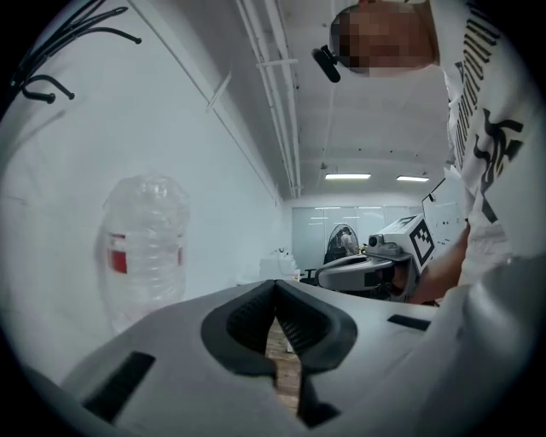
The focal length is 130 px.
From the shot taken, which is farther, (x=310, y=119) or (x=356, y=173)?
(x=356, y=173)

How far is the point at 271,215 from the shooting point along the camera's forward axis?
104.46 inches

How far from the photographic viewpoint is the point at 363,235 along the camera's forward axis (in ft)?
11.19

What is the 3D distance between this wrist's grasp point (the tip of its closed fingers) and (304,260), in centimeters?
384.1

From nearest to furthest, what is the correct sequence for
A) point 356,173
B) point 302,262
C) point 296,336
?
point 296,336
point 356,173
point 302,262

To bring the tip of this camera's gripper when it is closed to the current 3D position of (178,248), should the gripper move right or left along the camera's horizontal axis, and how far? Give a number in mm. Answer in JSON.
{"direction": "left", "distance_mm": 304}

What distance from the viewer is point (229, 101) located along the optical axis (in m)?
1.03

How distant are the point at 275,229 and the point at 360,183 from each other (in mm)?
3310

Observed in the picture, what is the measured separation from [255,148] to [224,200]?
119.1 centimetres

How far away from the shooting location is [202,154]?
769 mm

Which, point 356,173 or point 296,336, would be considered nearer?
point 296,336

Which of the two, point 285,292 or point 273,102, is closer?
point 285,292

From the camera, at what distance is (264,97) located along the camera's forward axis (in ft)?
5.32

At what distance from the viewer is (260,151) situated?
2056mm

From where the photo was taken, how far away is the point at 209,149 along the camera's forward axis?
2.732ft

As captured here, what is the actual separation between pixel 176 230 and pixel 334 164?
413.7 cm

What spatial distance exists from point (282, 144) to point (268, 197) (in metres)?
1.00

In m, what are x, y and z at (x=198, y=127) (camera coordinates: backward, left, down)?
(-0.689, 0.505, -0.605)

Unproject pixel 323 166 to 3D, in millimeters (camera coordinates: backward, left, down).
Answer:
(-2760, -1158, -1177)

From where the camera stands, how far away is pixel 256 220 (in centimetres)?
180.2

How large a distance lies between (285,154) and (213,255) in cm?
211.1

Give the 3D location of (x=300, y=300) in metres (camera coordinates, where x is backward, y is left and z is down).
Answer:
(-0.071, -0.017, 0.051)

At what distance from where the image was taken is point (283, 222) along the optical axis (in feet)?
13.34

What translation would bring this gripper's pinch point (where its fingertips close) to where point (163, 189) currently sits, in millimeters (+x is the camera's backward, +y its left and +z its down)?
(-182, 316, -131)

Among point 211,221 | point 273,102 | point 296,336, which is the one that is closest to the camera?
point 296,336

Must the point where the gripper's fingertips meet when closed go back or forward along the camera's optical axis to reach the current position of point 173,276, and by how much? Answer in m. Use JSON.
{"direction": "forward", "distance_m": 0.209}

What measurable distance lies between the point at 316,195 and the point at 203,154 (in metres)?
3.78
